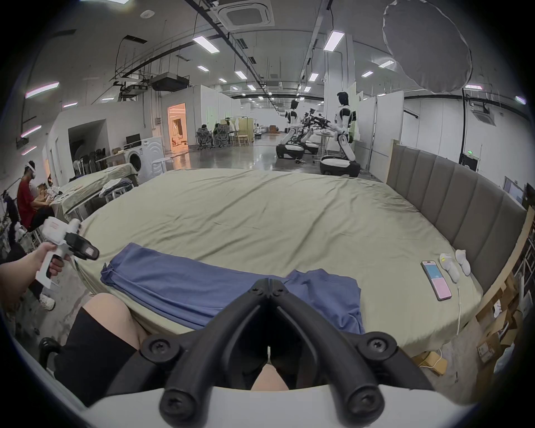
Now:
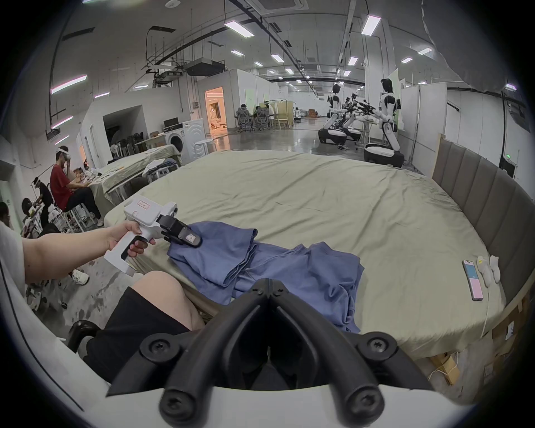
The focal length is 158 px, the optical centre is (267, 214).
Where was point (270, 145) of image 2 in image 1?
[230, 162]
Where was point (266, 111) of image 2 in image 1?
[227, 128]
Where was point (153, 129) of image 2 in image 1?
[115, 145]
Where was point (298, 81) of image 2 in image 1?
[260, 98]
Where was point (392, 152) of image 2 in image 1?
[348, 162]
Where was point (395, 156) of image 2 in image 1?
[350, 166]
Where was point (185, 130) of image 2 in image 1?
[144, 148]
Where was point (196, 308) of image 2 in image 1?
[144, 330]
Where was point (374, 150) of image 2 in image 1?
[330, 161]
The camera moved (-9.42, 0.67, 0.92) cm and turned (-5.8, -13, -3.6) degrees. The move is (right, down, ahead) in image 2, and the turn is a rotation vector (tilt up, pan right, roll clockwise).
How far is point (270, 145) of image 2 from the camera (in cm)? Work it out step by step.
In image 1: (230, 162)
Lens distortion: small
With the camera's turn undone = (230, 162) rotated by (5.8, 13, 3.6) degrees = (270, 144)
Shift in y = 144 - 145 = -1 px, too small to triangulate
Depth: about 392.0 cm
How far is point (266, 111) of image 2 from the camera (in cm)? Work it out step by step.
In image 1: (227, 128)
Lens distortion: too large to triangulate
Depth: about 579.3 cm
